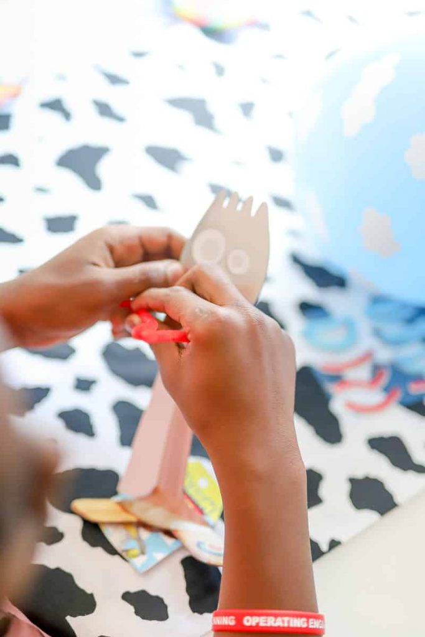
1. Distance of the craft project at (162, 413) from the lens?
649 mm
